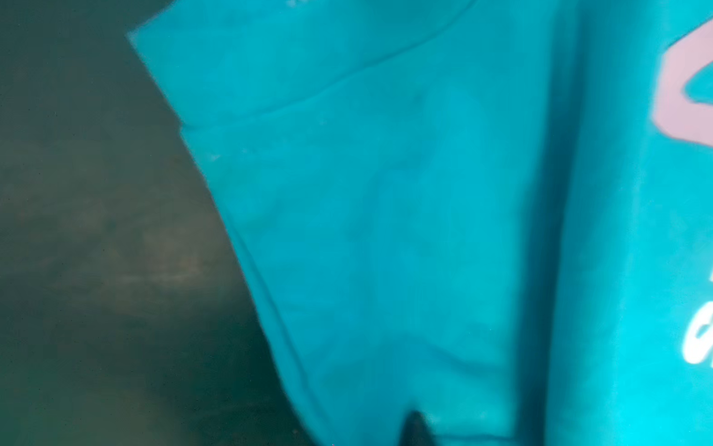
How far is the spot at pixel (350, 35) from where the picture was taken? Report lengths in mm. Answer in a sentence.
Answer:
Relative to the camera, the spot at pixel (350, 35) sits at a depth of 75 mm.
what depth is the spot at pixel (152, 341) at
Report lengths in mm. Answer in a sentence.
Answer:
From where the picture was taken, the spot at pixel (152, 341) is about 82 mm away.
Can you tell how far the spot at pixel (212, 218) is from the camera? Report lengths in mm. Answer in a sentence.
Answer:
The camera sees the spot at pixel (212, 218) at a depth of 78 mm.
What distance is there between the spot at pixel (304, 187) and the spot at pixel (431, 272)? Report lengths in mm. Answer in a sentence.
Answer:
Measured in 3D, the distance from the spot at pixel (304, 187) to the spot at pixel (431, 272) is 42 mm.
